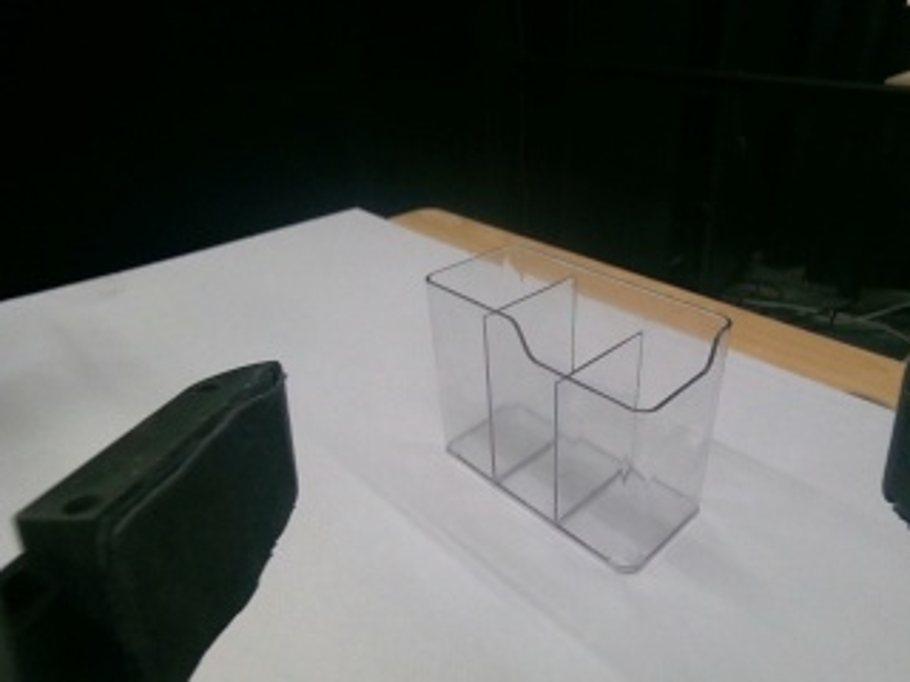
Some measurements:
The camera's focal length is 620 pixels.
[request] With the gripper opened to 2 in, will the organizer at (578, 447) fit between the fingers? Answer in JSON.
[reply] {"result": false}
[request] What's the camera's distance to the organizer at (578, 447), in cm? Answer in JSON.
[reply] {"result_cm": 25.1}
